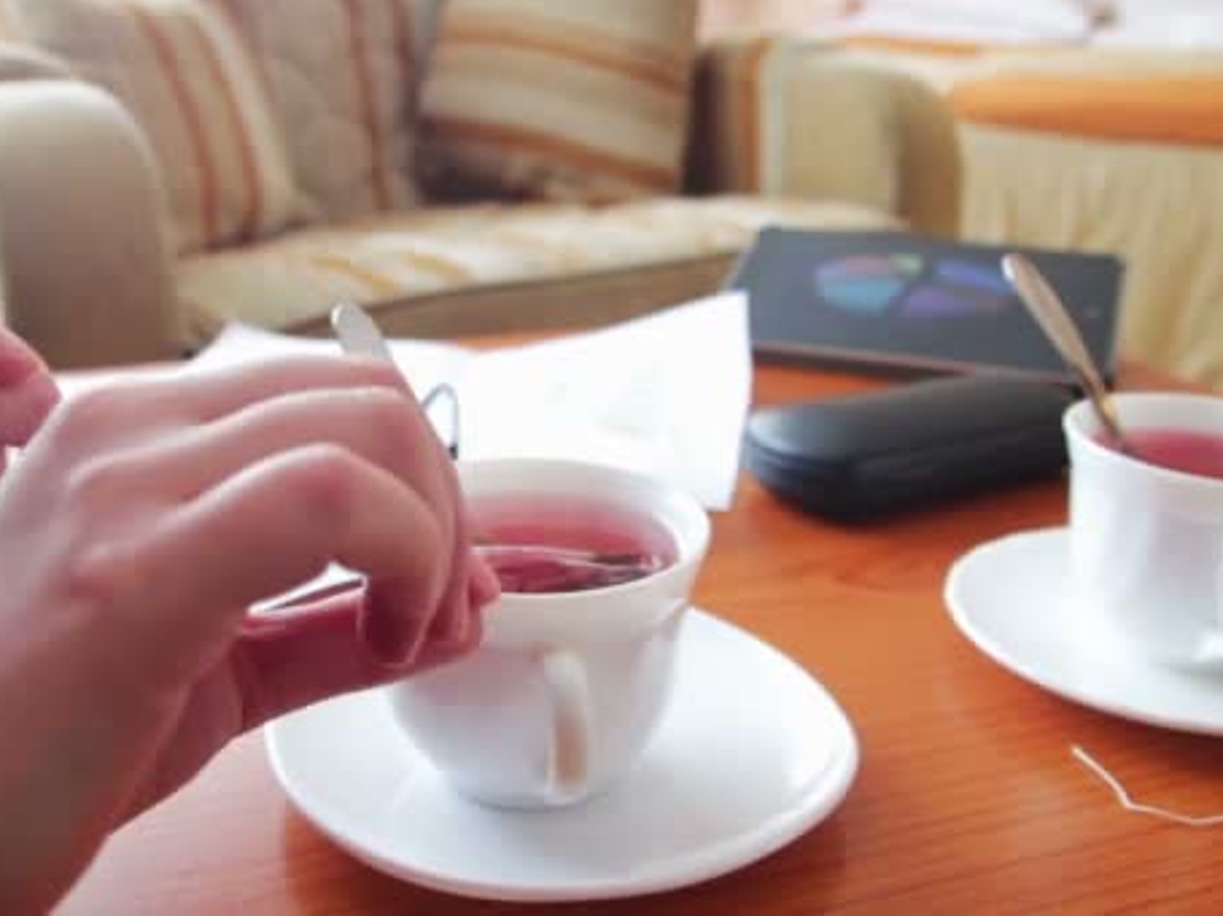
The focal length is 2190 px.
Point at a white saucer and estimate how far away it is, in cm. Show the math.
Location: (612, 841)
Opposite edges: (300, 809), (855, 755)
Size in the image = √((855 - 300)² + (809 - 755)²) = 558 px
True size ≈ 14.4 cm
Depth = focal length · true size / size in the image = 2190 · 14.4 / 558 = 56.5 cm
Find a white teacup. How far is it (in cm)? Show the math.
Location: (558, 650)
Opposite edges: (488, 804), (642, 478)
Size in the image = √((642 - 488)² + (804 - 478)²) = 361 px
True size ≈ 8.8 cm
Depth = focal length · true size / size in the image = 2190 · 8.8 / 361 = 53.4 cm
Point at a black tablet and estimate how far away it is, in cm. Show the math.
Location: (917, 303)
Opposite edges: (731, 286), (1116, 319)
Size in the image = √((1116 - 731)² + (319 - 286)²) = 386 px
True size ≈ 17.4 cm
Depth = focal length · true size / size in the image = 2190 · 17.4 / 386 = 98.7 cm
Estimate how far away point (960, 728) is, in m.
0.620
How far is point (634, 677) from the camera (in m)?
0.541
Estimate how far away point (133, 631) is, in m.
0.412
